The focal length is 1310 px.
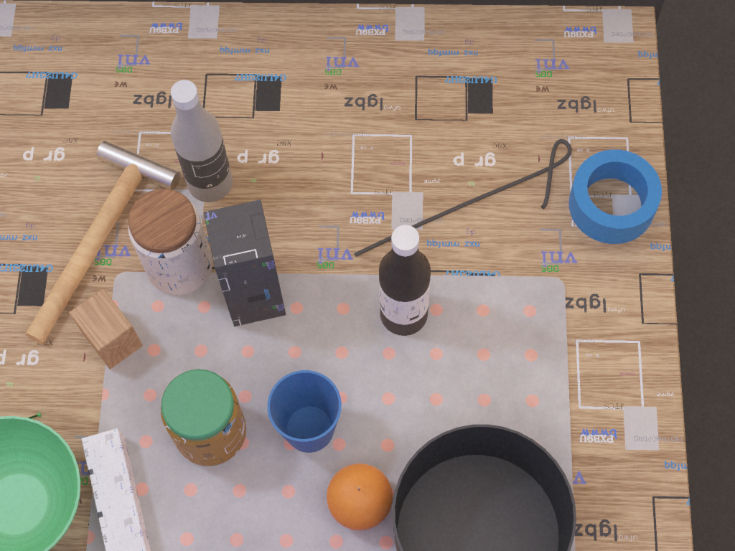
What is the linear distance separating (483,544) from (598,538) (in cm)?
13.6

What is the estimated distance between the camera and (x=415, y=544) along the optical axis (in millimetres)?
1518

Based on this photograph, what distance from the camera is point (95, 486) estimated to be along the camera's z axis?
4.967 feet

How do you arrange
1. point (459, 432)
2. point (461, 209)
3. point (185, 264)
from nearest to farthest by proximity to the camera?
point (459, 432) → point (185, 264) → point (461, 209)

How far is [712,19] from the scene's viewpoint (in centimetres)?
253.8

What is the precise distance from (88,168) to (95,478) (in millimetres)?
431

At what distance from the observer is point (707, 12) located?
2.545 m

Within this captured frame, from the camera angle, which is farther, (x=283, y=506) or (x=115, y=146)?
(x=115, y=146)

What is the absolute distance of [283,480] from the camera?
5.097 ft

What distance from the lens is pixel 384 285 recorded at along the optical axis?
149.9cm

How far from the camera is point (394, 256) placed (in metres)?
1.444

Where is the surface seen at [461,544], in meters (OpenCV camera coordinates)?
(0.109, 0.313, 1.516)

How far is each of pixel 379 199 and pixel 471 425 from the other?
1.221 feet

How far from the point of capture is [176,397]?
1.471 metres

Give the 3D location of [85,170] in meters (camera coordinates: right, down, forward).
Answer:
(-0.372, -0.139, 1.721)

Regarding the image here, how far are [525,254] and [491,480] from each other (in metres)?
0.299

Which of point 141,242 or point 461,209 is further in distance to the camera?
point 461,209

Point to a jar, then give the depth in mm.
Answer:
(170, 241), 1519 mm

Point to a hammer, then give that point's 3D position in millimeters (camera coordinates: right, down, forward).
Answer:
(100,229), at (-340, -59, 1660)
